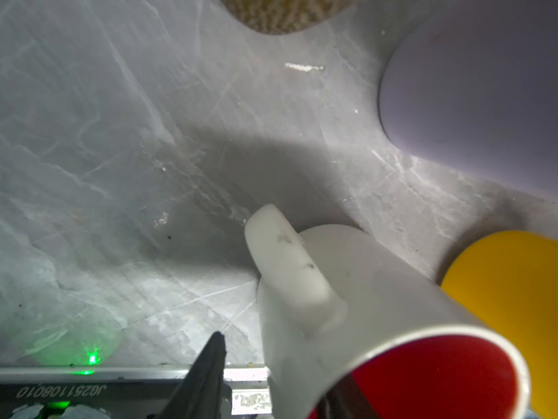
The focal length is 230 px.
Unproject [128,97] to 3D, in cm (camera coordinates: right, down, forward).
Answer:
(-6.8, -4.7, 10.3)

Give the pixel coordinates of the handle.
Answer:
[286, 260]

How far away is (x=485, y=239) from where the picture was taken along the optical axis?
149 millimetres

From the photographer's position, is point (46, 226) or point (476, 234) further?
point (476, 234)

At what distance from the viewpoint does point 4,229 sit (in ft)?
0.354

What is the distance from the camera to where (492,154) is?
78 mm

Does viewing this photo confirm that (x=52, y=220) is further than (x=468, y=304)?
No

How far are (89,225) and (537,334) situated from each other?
0.218m

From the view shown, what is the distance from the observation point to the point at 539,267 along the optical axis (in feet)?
0.398

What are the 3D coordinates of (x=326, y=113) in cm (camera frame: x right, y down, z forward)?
(2.4, -4.6, 12.1)

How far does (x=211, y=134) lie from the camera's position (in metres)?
0.114

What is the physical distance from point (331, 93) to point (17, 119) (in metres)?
0.142

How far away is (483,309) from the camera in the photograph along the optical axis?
0.132 metres

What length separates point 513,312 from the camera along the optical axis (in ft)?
0.396

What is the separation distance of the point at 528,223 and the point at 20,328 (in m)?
0.318

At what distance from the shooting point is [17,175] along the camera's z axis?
4.05 inches

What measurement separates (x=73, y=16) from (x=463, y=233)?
232 mm
